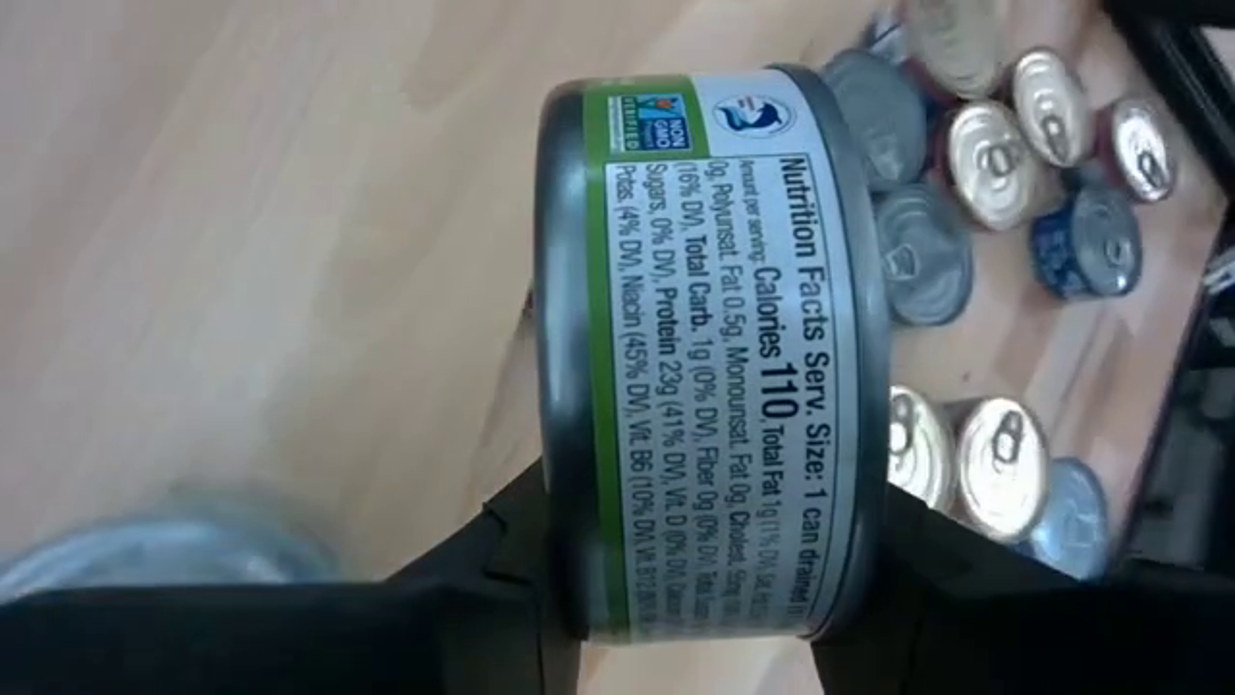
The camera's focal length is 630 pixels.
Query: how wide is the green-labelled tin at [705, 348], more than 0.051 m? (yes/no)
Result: No
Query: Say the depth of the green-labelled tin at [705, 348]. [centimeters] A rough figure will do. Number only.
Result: 7
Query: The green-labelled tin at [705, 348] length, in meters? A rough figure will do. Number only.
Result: 0.07
